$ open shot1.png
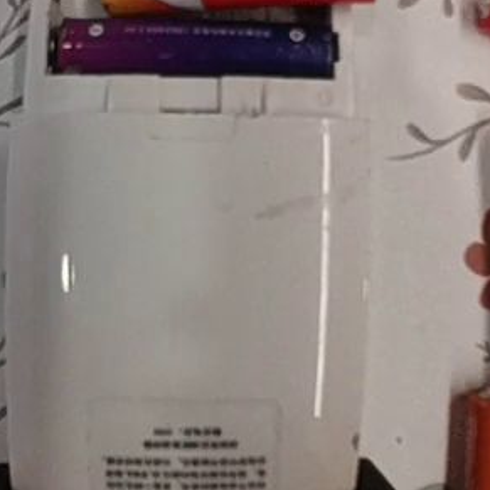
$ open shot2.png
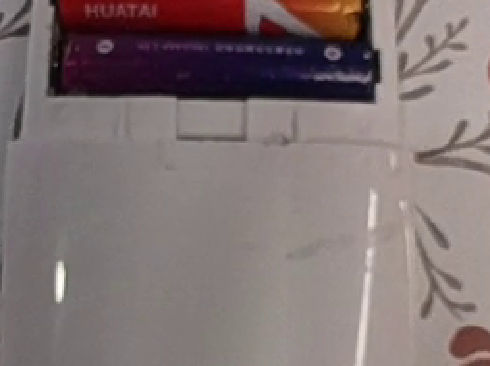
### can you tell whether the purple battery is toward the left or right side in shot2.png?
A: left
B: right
A: left

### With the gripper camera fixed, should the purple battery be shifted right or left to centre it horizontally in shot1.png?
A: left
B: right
B: right

